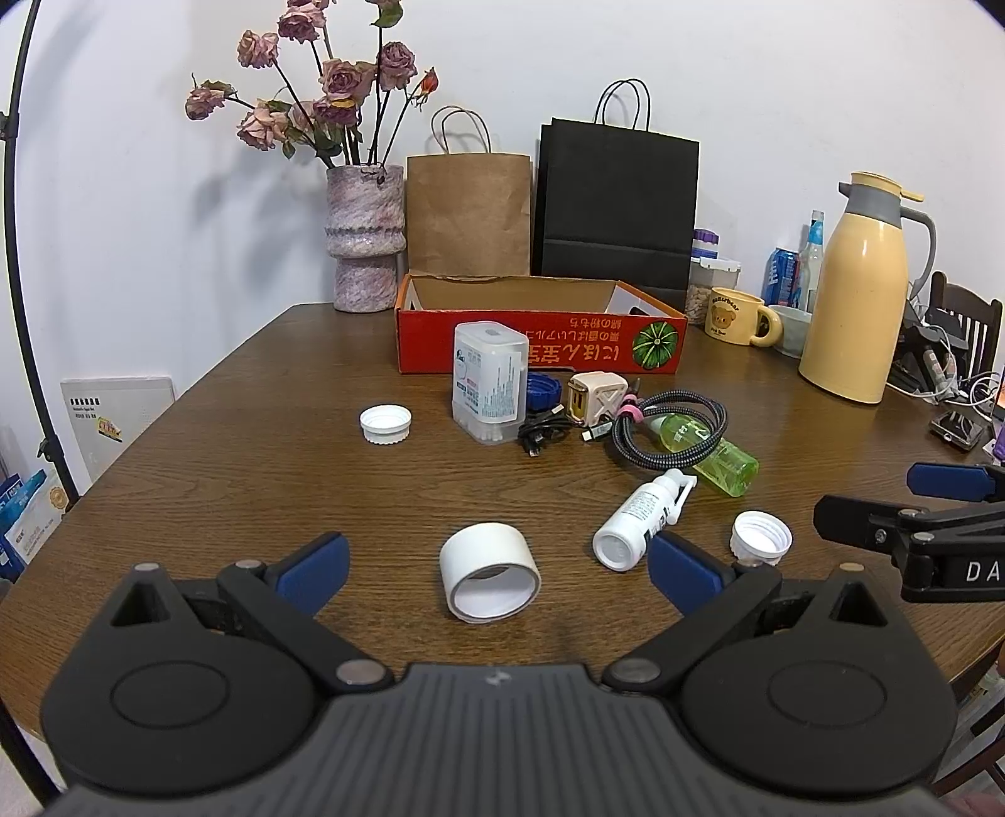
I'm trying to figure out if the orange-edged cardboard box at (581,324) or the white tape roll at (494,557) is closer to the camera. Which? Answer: I'd say the white tape roll.
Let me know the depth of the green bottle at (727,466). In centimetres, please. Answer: It's 31cm away.
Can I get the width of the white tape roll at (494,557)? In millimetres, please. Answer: Maybe 42mm.
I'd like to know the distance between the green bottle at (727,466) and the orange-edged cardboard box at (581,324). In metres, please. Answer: 0.24m or so.
